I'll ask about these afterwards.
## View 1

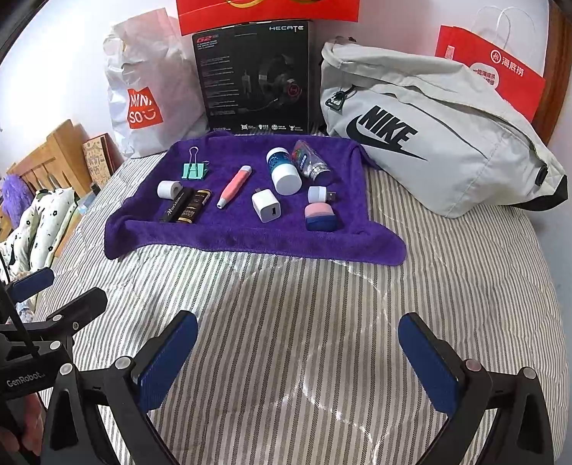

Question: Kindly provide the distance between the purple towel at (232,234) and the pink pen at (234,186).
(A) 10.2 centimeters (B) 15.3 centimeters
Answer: (A) 10.2 centimeters

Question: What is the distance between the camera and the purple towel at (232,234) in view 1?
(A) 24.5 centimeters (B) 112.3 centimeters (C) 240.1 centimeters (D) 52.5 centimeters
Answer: (A) 24.5 centimeters

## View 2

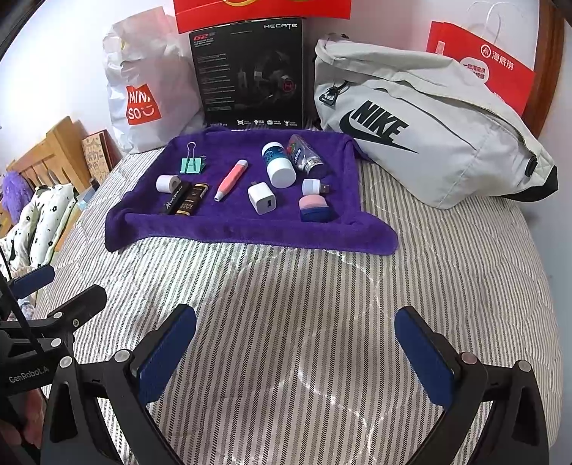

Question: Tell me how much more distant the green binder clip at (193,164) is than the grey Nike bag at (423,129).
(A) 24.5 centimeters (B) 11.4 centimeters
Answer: (B) 11.4 centimeters

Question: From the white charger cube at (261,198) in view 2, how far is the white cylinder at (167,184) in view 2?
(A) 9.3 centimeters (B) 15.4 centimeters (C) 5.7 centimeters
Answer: (B) 15.4 centimeters

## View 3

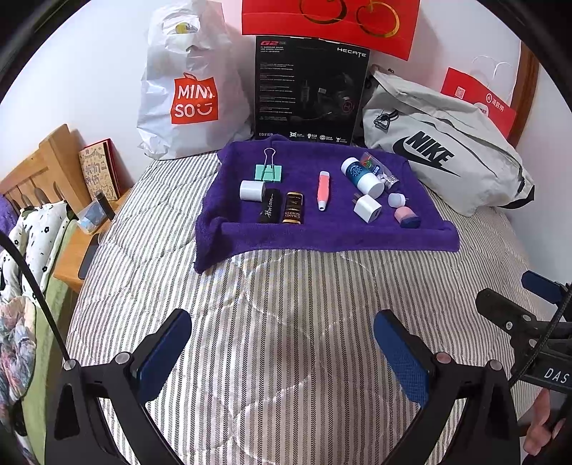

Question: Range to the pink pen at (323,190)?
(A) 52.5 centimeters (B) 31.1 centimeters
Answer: (B) 31.1 centimeters

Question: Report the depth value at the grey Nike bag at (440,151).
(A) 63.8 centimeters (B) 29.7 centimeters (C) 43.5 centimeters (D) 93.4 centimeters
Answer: (B) 29.7 centimeters

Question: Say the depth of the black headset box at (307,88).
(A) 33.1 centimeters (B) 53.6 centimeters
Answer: (A) 33.1 centimeters

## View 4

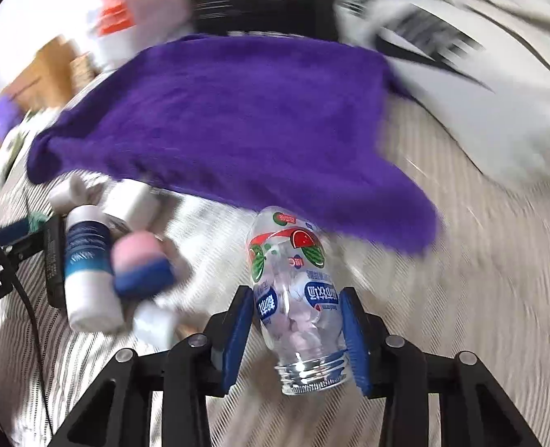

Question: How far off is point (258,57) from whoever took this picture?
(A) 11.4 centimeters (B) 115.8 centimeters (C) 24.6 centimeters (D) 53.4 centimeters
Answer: (C) 24.6 centimeters

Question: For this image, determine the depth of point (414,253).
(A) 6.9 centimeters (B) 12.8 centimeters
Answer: (B) 12.8 centimeters

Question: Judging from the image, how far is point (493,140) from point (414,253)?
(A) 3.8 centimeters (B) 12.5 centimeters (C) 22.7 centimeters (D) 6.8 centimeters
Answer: (B) 12.5 centimeters

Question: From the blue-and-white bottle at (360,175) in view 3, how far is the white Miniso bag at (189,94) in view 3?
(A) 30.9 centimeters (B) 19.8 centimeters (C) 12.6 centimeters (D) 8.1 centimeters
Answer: (A) 30.9 centimeters

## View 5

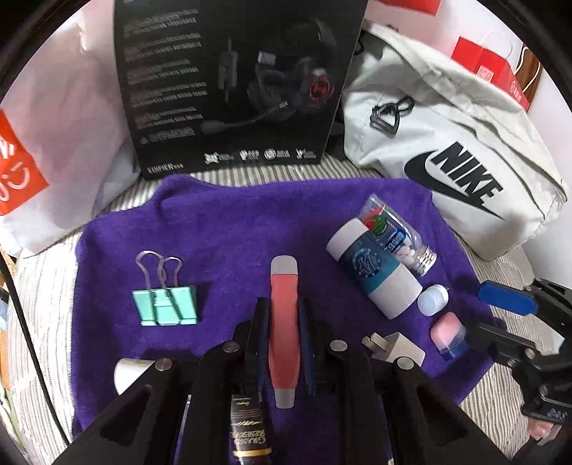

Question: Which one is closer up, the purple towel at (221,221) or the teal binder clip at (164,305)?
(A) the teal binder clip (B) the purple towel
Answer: (A) the teal binder clip

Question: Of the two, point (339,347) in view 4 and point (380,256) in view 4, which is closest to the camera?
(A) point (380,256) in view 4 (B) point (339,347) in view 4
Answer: (B) point (339,347) in view 4

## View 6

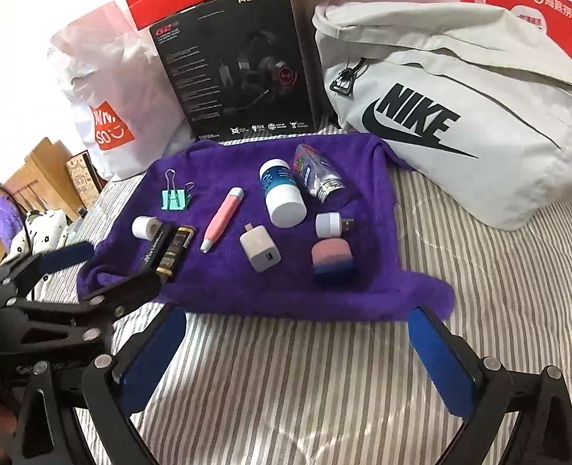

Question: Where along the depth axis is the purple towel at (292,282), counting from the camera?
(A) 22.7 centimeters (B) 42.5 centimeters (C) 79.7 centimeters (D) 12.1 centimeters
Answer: (A) 22.7 centimeters

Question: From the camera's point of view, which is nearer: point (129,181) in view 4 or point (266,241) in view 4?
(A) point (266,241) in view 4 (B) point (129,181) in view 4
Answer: (A) point (266,241) in view 4

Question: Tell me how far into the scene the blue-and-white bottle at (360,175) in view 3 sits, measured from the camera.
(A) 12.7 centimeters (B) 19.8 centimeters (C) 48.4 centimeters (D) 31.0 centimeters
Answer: (D) 31.0 centimeters

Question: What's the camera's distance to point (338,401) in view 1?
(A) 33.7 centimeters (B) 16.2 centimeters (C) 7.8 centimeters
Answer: (B) 16.2 centimeters

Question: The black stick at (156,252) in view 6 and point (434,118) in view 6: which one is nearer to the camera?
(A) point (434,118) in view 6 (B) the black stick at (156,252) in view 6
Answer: (A) point (434,118) in view 6

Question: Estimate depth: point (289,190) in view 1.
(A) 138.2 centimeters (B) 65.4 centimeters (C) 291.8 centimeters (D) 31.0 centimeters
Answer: (D) 31.0 centimeters

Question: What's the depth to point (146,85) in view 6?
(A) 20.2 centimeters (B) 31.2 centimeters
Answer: (B) 31.2 centimeters

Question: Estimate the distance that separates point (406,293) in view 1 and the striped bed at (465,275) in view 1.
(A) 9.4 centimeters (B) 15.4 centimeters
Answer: (A) 9.4 centimeters

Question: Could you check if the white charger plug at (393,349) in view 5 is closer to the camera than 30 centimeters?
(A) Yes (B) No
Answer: (A) Yes

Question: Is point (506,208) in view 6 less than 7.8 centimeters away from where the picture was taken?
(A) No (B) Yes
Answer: (A) No

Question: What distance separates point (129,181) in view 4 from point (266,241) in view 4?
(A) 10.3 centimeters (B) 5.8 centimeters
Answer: (A) 10.3 centimeters

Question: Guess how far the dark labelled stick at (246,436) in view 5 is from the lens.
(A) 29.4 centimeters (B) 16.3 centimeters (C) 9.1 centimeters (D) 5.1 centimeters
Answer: (C) 9.1 centimeters

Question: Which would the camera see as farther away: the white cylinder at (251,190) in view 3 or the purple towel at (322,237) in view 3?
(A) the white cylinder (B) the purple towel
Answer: (A) the white cylinder

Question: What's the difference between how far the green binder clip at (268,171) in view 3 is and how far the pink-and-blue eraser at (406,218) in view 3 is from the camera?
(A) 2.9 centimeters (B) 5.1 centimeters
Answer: (B) 5.1 centimeters

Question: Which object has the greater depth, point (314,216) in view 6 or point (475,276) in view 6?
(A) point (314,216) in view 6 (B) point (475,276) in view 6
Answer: (A) point (314,216) in view 6

